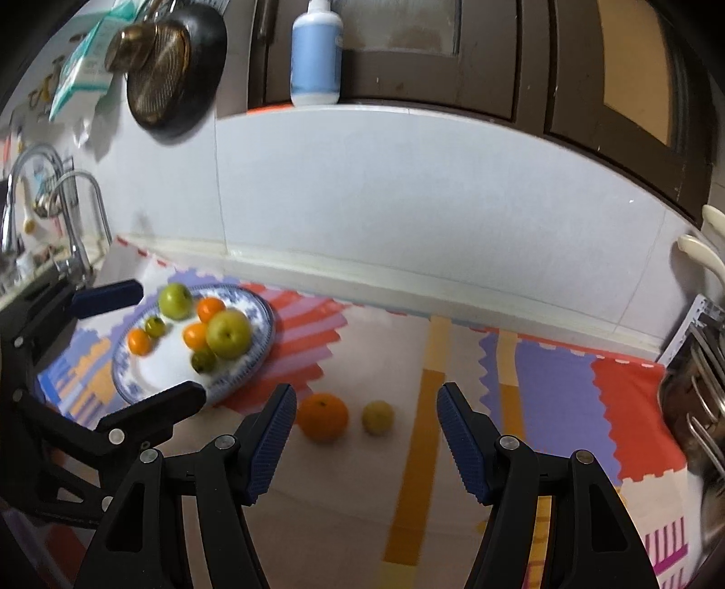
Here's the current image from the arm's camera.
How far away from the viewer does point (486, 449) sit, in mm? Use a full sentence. Relative to the camera, point (486, 449) sits at a depth of 72 millimetres.
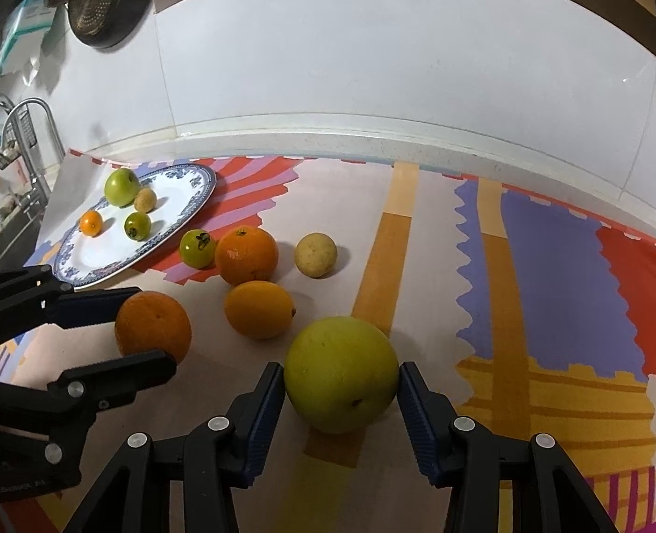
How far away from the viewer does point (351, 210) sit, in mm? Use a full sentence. Relative to the camera, point (351, 210) sits at a depth of 244 millimetres.
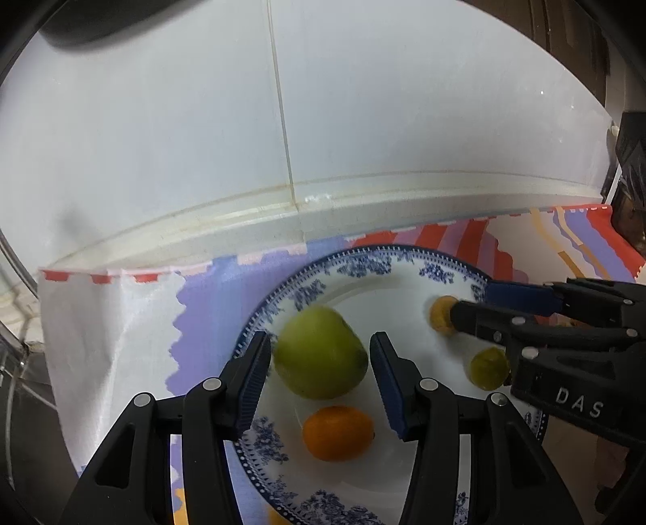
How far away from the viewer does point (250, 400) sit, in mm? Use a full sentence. Relative to the camera, point (250, 400) sits at a depth of 77 millimetres.
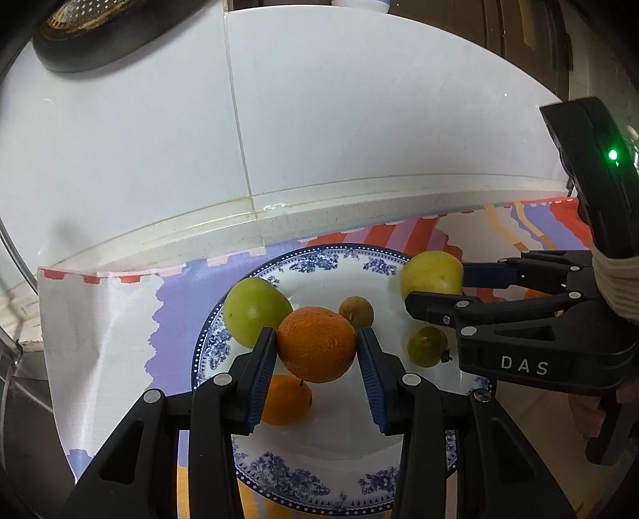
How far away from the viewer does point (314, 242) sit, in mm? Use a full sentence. Relative to the camera, point (314, 242) sits at a depth of 246 millimetres.
